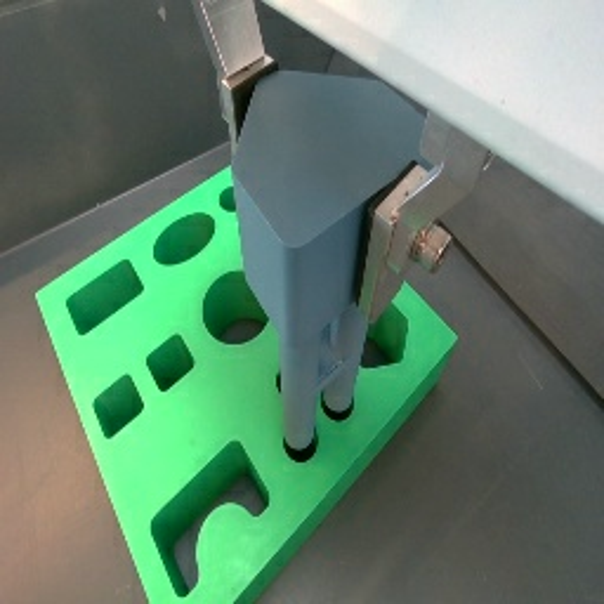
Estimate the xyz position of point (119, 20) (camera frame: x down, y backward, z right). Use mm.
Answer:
(-204, -350, -169)

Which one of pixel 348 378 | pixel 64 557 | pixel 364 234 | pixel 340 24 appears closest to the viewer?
pixel 340 24

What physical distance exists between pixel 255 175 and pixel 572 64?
0.08 metres

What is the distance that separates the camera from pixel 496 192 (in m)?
0.34

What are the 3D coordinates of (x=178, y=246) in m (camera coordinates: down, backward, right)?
(-0.038, -0.333, -0.106)

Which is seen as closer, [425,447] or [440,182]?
[440,182]

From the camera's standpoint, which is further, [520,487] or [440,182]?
[520,487]

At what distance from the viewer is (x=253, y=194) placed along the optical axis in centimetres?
11.2

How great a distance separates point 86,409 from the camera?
0.24 meters

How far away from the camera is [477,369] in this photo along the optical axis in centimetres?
30.9

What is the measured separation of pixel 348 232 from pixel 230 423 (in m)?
0.15

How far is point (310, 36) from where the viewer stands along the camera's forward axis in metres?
0.45

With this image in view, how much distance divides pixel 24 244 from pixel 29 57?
0.444ft

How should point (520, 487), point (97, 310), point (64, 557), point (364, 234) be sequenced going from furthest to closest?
point (97, 310)
point (520, 487)
point (64, 557)
point (364, 234)

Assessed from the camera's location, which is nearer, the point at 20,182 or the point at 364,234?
the point at 364,234

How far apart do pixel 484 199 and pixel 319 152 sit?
0.29m

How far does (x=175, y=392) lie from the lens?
246mm

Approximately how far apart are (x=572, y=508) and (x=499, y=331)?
0.372ft

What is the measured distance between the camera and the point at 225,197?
34.2cm

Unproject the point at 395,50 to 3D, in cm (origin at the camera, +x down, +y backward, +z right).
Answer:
(-3.9, -7.5, 2.1)

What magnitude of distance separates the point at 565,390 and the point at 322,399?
0.696 ft

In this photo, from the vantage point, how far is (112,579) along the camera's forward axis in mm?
239

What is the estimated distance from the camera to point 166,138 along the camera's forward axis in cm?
41.3
